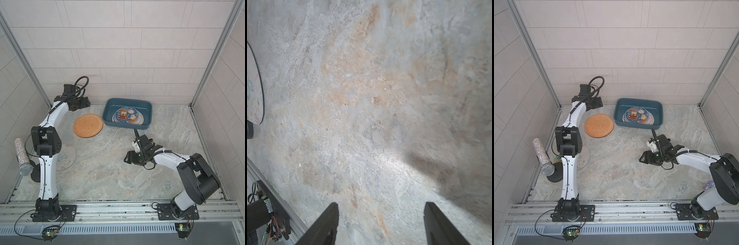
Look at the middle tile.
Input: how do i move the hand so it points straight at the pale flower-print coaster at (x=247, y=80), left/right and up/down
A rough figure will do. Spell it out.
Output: Left: thirty-three centimetres, then up: four centimetres
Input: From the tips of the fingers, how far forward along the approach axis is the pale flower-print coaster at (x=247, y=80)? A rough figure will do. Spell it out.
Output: Twenty-eight centimetres
